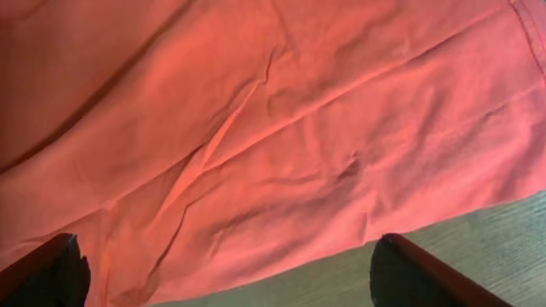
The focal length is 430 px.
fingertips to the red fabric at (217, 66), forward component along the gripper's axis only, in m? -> About 0.243 meters
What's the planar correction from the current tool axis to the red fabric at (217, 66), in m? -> Left: 0.009 meters and down: 0.044 meters
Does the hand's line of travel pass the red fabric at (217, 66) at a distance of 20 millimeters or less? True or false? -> False
